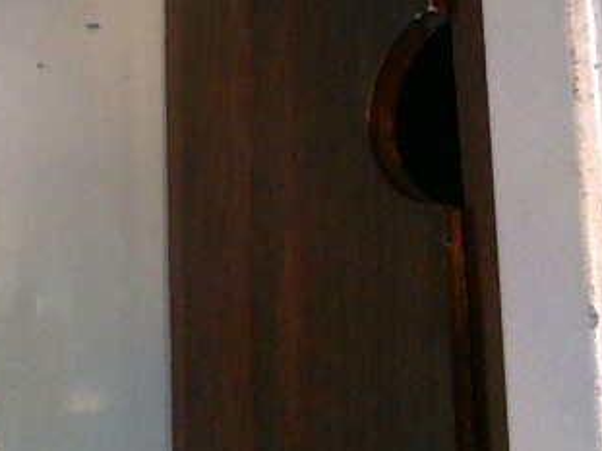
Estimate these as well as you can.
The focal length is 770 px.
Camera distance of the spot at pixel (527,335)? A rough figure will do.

That's 10 cm.

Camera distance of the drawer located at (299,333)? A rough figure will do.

That's 18 cm.

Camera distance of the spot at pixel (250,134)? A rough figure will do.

That's 21 cm.

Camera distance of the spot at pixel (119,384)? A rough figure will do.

That's 23 cm.

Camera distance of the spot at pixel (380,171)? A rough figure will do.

That's 16 cm.

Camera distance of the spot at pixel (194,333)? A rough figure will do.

That's 23 cm.

